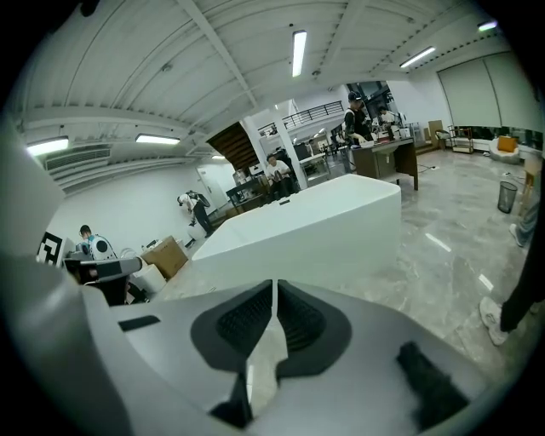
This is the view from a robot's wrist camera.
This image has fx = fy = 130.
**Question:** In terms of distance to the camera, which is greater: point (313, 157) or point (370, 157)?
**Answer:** point (313, 157)

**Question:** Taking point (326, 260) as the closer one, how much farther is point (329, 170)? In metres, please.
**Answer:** Around 2.54 m, I think.

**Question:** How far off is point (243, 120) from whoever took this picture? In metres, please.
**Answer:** Around 3.49 m.

